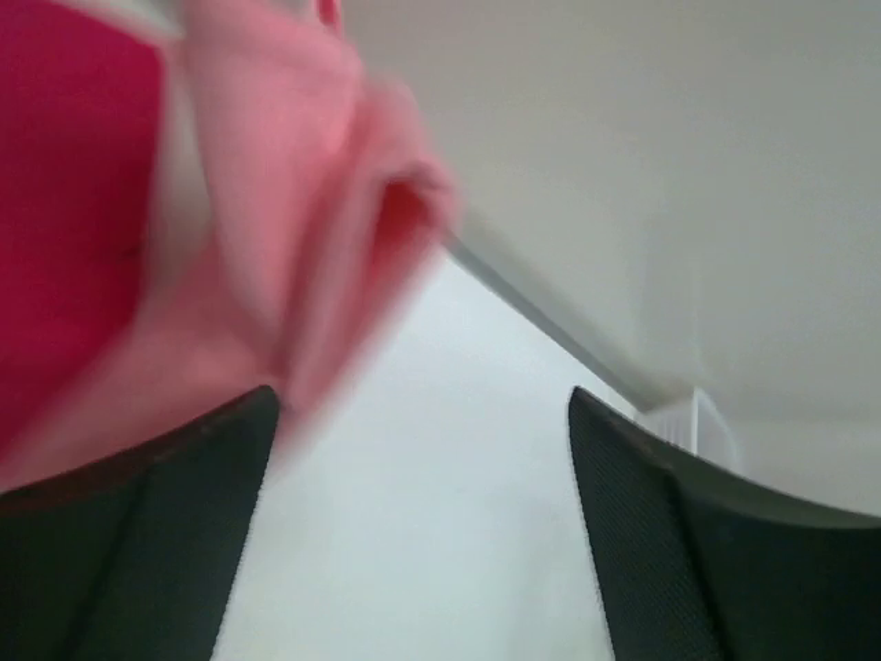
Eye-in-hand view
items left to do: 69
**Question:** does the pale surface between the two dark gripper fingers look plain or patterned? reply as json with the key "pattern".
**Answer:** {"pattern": "plain"}

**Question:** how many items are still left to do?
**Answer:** 69 items

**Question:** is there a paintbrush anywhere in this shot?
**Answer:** no, there's no paintbrush in view.

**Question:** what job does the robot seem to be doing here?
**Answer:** handling cloth, maybe folding or sorting

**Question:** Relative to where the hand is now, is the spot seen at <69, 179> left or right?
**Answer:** Left

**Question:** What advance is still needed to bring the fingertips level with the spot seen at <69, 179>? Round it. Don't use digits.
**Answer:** Thirteen centimetres

